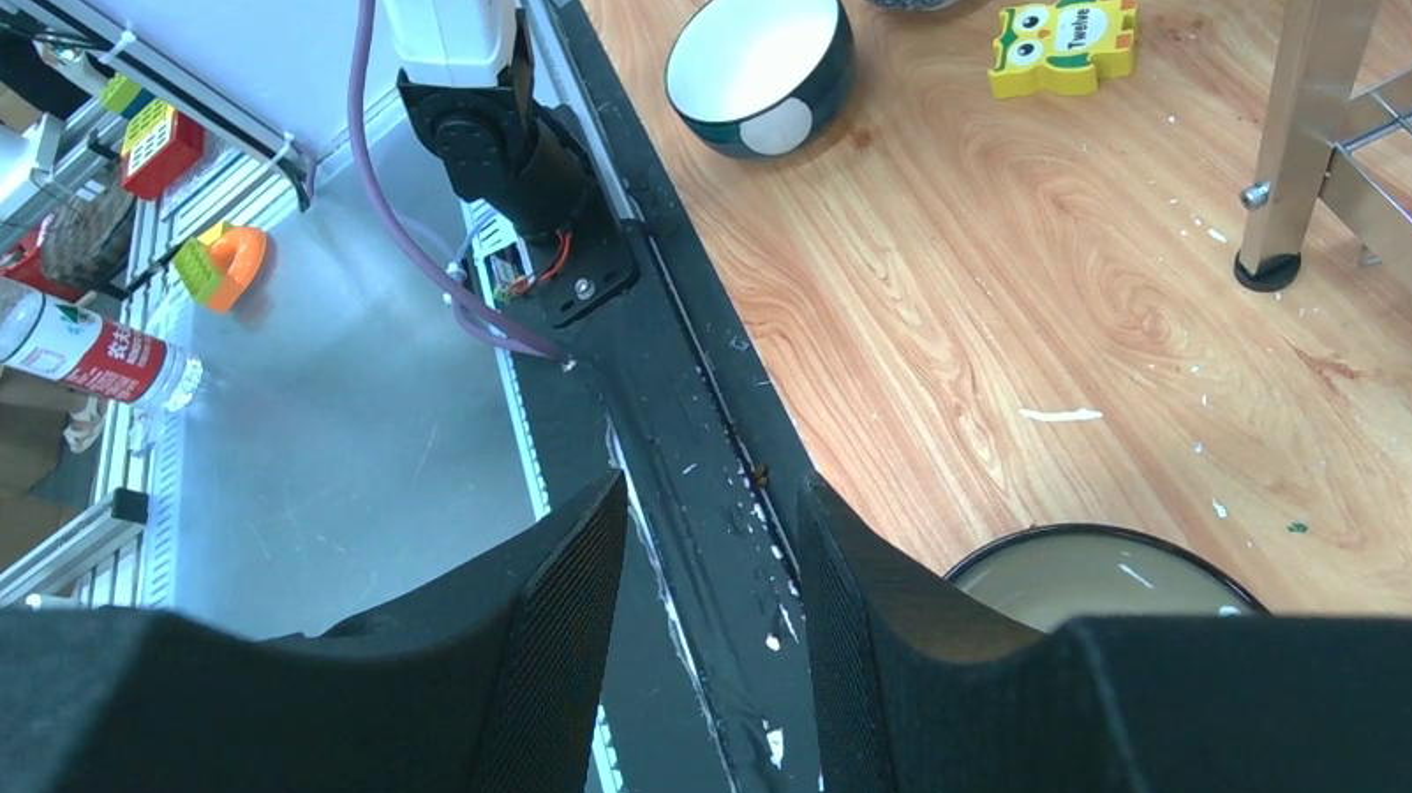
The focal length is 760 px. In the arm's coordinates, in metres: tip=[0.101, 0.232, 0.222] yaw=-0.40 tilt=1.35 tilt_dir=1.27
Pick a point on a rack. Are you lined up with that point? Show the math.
Rack: at (1326, 124)
Spot straight below the gripper: (943, 638)
Offset right in the picture ≈ 0.161 m
Offset up in the picture ≈ 0.140 m
Picture right, in the arm's axes = (cos(yaw), sin(yaw)) = (cos(-0.40), sin(-0.40)) = (0.921, -0.389)
Picture up, in the arm's axes = (-sin(yaw), cos(yaw)) = (0.389, 0.921)
Move = offset right · picture right + offset up · picture up = 0.161 · (0.921, -0.389) + 0.140 · (0.389, 0.921) = (0.203, 0.066) m
Goal = tip + move = (0.101, 0.232) + (0.203, 0.066) = (0.304, 0.298) m
Length of the move = √(0.203² + 0.066²) = 0.213 m
Lined up (within 0.02 m)? 0.213 ≥ 0.02, so no
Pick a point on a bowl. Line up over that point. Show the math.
Bowl: at (760, 67)
Spot straight below the gripper: (943, 638)
Offset right in the picture ≈ -0.066 m
Offset up in the picture ≈ 0.338 m
Picture right, in the arm's axes = (cos(yaw), sin(yaw)) = (cos(-0.40), sin(-0.40)) = (0.921, -0.389)
Picture up, in the arm's axes = (-sin(yaw), cos(yaw)) = (0.389, 0.921)
Move = offset right · picture right + offset up · picture up = -0.066 · (0.921, -0.389) + 0.338 · (0.389, 0.921) = (0.071, 0.337) m
Goal = tip + move = (0.101, 0.232) + (0.071, 0.337) = (0.172, 0.569) m
Length of the move = √(0.071² + 0.337²) = 0.344 m
Lined up to begin with (within 0.02 m)? 0.344 ≥ 0.02, so no
